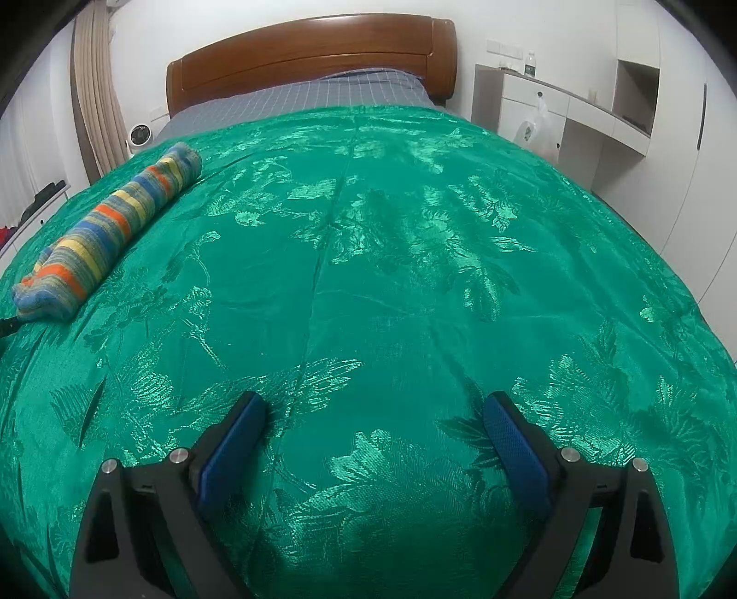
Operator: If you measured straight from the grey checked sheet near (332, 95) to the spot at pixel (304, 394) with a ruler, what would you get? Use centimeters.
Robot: 134.9
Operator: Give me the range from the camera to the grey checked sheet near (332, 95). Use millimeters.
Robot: 974
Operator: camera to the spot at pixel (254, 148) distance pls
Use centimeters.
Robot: 39.6
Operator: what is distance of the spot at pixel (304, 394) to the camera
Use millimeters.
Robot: 108
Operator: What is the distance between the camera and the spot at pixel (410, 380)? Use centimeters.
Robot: 11.3
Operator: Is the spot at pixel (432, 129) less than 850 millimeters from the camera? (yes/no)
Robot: yes
